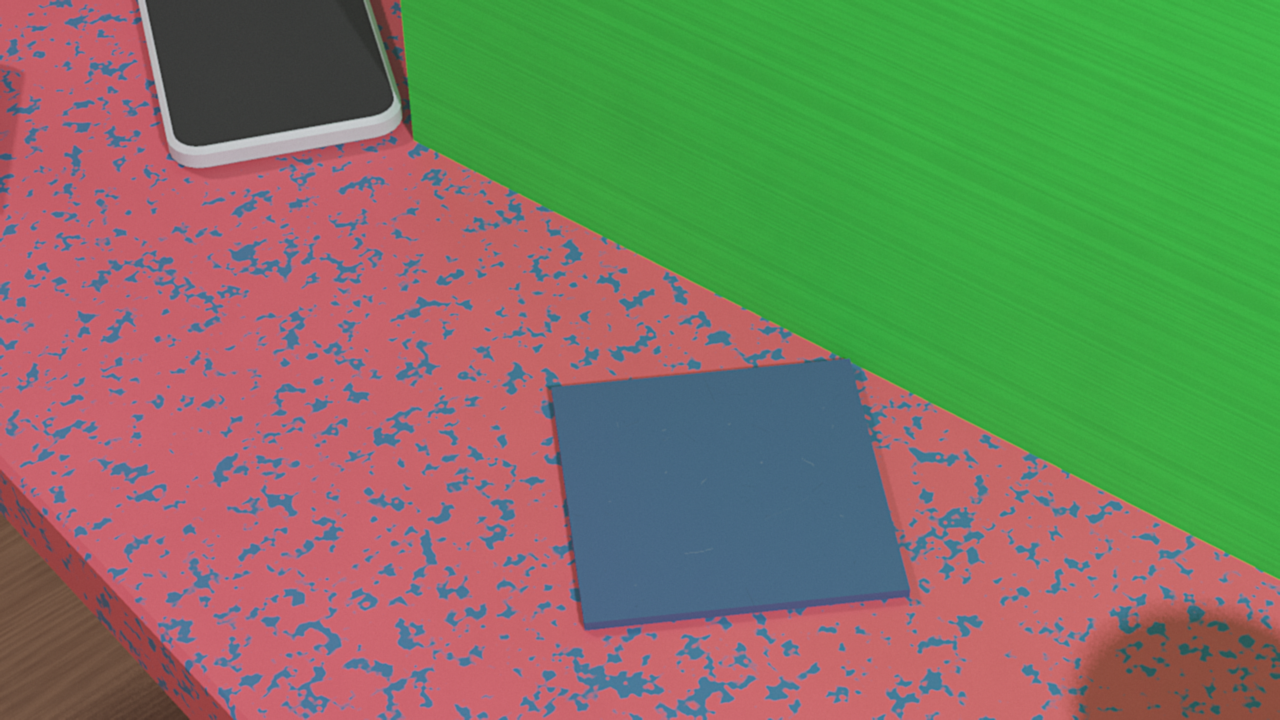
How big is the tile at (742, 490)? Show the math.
Physical size: about 8.3 cm
Endpoints: (568, 508), (880, 476)
Size in the image = sqrt((880 - 568)^2 + (508 - 476)^2) = 314 px
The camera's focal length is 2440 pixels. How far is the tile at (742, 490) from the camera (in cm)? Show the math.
Distance = focal length * physical size / size in the image = 2440 * 8.3 / 314 = 64.5 cm
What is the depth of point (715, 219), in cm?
67.8
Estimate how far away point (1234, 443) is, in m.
0.603
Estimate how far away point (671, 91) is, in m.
0.657
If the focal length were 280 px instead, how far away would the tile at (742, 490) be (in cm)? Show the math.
Distance = focal length * physical size / size in the image = 280 * 8.3 / 314 = 7.4 cm
